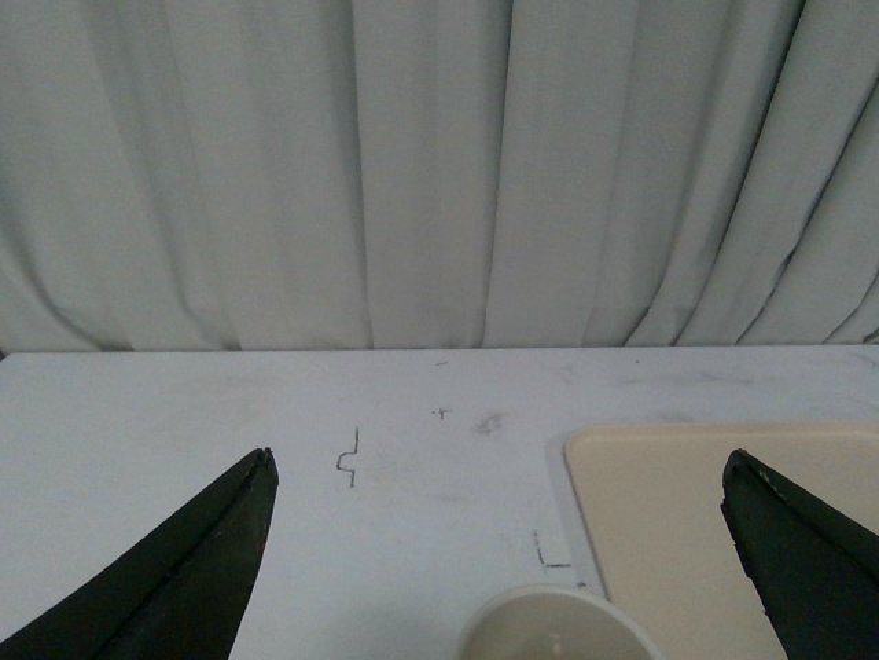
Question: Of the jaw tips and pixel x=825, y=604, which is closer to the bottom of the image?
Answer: Pixel x=825, y=604

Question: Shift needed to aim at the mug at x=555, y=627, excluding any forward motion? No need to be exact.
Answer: Right 49 mm, then down 189 mm

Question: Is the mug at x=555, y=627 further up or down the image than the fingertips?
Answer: Down

